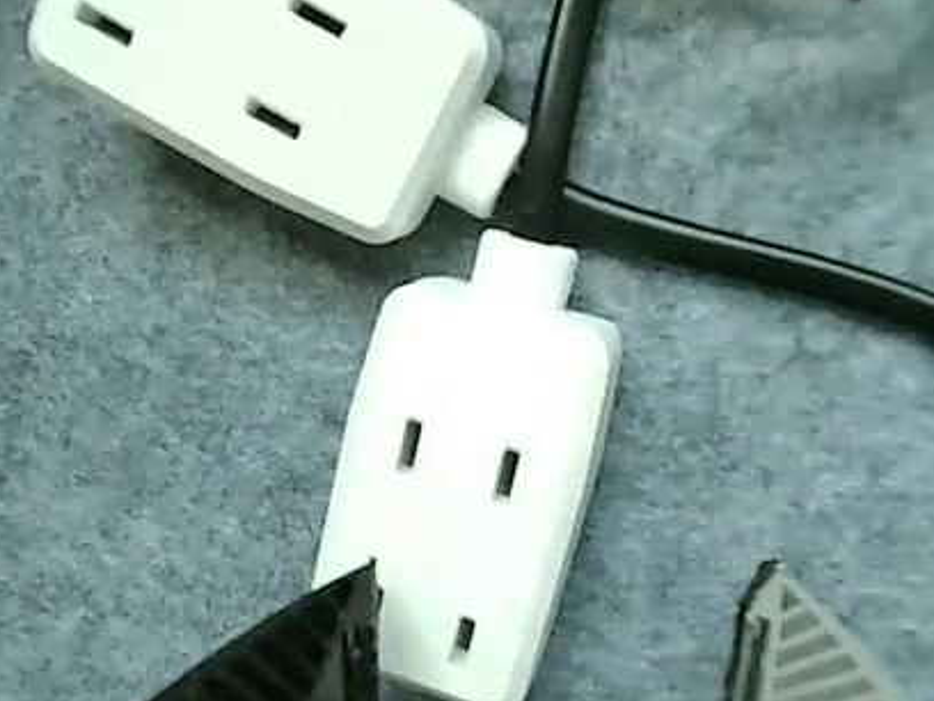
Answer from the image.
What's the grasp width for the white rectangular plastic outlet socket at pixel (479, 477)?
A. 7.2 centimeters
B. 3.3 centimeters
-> B.
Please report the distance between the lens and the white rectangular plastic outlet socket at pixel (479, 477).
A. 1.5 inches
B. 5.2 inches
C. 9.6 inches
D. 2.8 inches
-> B.
